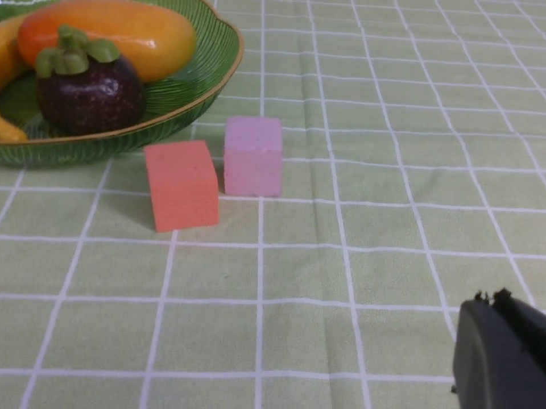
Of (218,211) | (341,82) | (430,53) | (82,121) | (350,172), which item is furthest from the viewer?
(430,53)

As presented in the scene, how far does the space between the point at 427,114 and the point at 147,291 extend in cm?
25.2

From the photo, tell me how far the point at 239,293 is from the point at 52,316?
8.9 cm

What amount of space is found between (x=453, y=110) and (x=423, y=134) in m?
0.047

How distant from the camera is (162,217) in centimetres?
28.4

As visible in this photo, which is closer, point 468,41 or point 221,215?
point 221,215

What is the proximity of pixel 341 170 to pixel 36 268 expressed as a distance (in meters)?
0.189

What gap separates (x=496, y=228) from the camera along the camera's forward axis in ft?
1.009

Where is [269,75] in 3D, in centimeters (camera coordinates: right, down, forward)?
(-0.3, -10.6, 42.6)

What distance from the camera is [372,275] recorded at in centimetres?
27.5

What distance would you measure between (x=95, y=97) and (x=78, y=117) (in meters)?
0.016

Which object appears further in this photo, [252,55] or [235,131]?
[252,55]

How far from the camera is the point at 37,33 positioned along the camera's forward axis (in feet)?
1.153

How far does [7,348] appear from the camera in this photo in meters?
0.234

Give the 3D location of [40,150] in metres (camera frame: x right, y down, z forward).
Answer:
(-0.128, -0.029, 0.290)

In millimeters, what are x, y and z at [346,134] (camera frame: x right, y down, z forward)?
(53, -50, 369)

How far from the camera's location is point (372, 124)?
38.1cm

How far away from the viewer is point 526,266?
28.7 centimetres

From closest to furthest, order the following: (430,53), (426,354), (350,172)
1. (426,354)
2. (350,172)
3. (430,53)

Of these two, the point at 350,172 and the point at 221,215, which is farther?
the point at 350,172

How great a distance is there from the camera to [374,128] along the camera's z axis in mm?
377

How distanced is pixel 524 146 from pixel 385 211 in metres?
0.135

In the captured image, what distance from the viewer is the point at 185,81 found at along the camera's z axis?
0.403 meters
